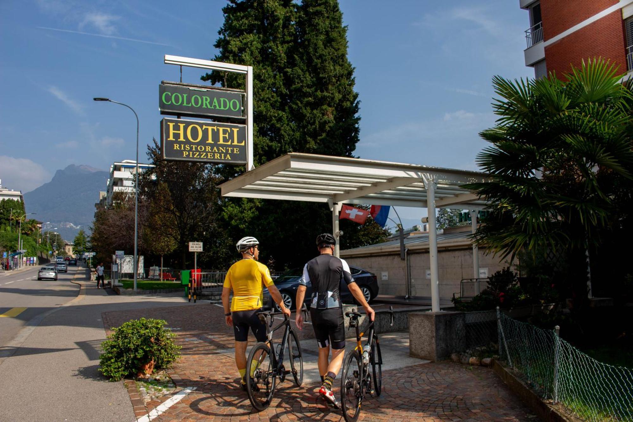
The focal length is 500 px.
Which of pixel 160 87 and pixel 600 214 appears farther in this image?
pixel 160 87

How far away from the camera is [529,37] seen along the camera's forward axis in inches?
870

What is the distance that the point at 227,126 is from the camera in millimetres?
9500

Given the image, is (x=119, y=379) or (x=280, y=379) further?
(x=119, y=379)

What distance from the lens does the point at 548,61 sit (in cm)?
1995

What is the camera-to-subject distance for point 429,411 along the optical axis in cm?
526

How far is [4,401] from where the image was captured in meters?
5.91

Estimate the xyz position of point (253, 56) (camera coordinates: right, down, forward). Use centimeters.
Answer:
(-309, -750, 2425)

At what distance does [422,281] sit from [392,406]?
14.3 m

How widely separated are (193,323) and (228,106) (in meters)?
6.74

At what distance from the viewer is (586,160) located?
6.83m

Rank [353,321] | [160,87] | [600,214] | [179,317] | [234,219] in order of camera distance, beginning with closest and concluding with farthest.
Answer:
[353,321]
[600,214]
[160,87]
[179,317]
[234,219]

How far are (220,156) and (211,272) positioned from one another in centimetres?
1665

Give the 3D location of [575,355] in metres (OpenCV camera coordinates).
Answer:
(2.91, 1.63, 5.61)

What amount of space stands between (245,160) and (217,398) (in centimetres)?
490

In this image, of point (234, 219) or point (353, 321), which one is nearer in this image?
point (353, 321)

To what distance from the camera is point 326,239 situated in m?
5.42

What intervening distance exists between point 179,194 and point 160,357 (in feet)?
89.2

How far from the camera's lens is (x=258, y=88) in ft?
80.4

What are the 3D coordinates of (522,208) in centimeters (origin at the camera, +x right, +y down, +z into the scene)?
(283, -4, 686)

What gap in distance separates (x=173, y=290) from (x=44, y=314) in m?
12.5

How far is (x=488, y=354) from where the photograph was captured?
7.41 metres

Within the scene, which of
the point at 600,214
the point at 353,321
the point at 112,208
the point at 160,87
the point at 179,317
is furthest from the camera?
the point at 112,208
